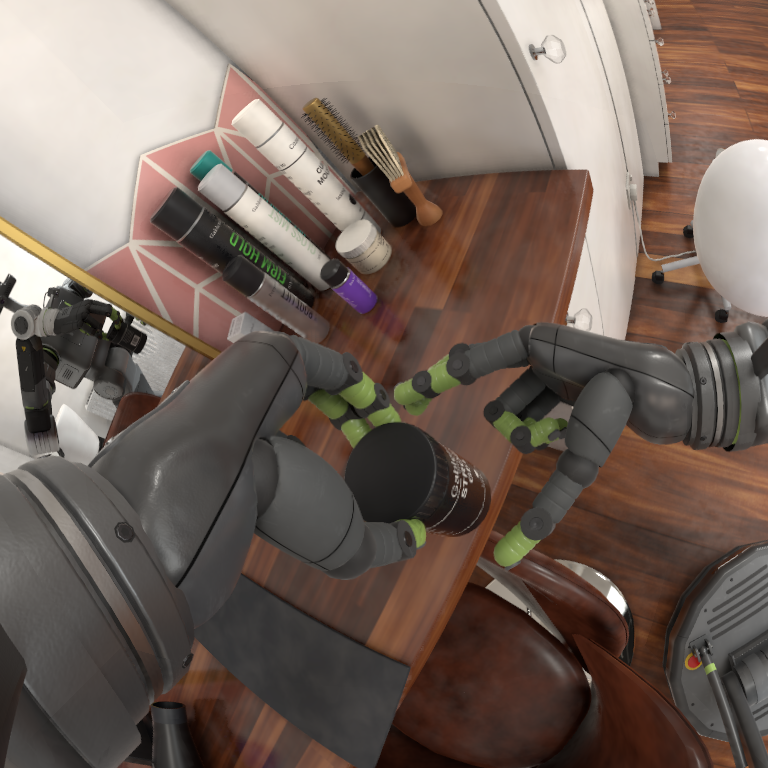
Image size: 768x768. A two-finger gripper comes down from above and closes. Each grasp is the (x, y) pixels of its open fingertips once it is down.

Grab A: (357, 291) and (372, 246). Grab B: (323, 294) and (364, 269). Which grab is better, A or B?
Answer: B

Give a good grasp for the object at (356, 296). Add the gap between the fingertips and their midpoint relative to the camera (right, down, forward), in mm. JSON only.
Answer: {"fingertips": [[329, 298], [358, 266]], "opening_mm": 55, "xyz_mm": [-52, -132, 488]}

